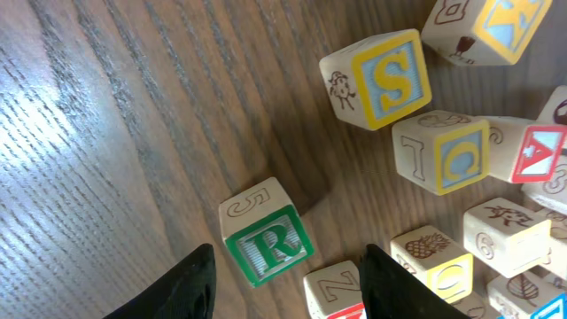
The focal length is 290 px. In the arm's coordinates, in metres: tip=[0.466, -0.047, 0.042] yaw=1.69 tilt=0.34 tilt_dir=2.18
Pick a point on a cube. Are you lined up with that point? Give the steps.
Cube: pixel (264, 235)
Spot straight below the gripper: (269, 232)
Gap right in the picture ≈ -0.002 m
Gap up in the picture ≈ -0.001 m
Picture right, in the arm's axes = (cos(yaw), sin(yaw)) = (cos(1.69), sin(1.69)) = (-0.119, 0.993)
Picture up, in the arm's axes = (-sin(yaw), cos(yaw)) = (-0.993, -0.119)
Move = gap right × picture right + gap up × picture up = -0.002 × (-0.119, 0.993) + (-0.001) × (-0.993, -0.119) = (0.001, -0.002) m
Goal = tip + move = (0.466, -0.047) + (0.001, -0.002) = (0.467, -0.049) m
Distance to move = √(0.001² + (-0.002)²) = 0.002 m
Lined up (within 0.02 m)? 0.002 < 0.02, so yes
